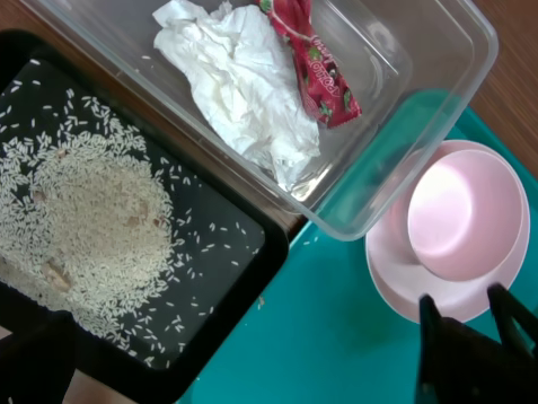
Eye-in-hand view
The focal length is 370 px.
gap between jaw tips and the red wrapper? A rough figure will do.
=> Looks like 230 millimeters.
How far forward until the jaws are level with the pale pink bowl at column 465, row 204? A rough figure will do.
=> Estimated 268 millimeters.
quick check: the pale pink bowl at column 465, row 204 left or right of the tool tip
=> From what I can see, right.
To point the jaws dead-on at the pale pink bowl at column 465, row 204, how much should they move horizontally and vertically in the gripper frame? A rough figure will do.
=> Go 218 millimeters right and 97 millimeters down.
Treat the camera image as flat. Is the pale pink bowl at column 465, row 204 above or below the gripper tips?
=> In the camera image, the pale pink bowl at column 465, row 204 is above the gripper tips.
